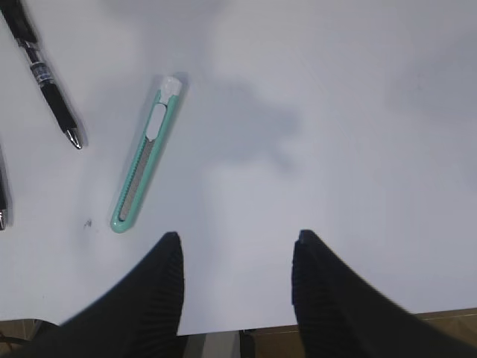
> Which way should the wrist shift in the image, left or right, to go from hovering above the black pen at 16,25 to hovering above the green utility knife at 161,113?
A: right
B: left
A
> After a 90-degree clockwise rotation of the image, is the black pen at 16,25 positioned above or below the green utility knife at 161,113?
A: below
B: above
B
